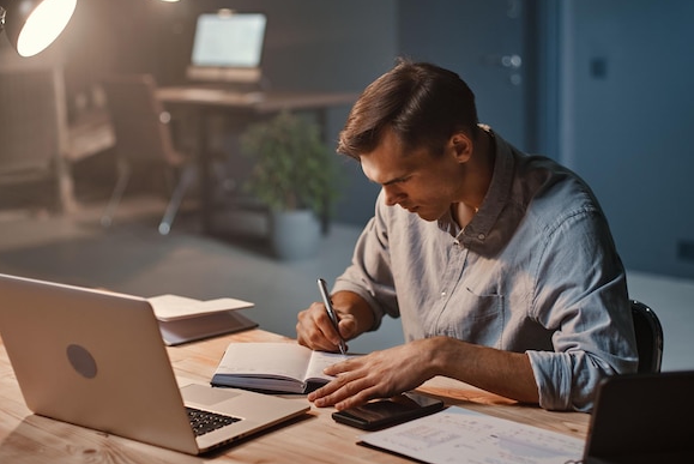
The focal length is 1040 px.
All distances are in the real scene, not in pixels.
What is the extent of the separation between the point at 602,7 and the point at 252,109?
7.24ft

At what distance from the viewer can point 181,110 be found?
24.8 feet

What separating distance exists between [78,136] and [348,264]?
10.1 feet

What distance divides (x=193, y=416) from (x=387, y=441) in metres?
0.33

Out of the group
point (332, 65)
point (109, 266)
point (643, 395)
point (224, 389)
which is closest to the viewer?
point (643, 395)

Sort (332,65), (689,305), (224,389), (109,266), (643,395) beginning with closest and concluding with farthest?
(643,395) < (224,389) < (689,305) < (109,266) < (332,65)

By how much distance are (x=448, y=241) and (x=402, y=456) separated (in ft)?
2.24

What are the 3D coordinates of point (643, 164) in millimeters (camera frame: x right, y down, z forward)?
(1546, -351, 5420)

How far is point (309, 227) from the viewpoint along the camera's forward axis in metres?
6.16

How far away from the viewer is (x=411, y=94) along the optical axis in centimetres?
187

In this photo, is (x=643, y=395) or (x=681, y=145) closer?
(x=643, y=395)

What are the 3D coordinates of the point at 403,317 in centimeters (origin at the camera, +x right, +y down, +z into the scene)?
(12, 18, 221)

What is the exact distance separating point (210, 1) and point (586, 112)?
358cm

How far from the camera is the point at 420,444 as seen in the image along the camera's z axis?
150 centimetres

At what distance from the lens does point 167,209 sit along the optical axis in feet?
25.6

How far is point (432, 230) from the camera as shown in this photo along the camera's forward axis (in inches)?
83.4

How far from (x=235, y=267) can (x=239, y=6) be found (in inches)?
108

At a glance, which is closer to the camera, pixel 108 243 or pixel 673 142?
pixel 673 142

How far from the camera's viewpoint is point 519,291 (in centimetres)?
193

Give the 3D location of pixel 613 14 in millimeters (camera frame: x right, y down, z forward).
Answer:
(1389, -1132, 5420)

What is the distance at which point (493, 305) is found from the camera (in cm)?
198

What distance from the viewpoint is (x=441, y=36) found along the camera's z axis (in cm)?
656

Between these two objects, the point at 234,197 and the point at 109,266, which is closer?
the point at 109,266
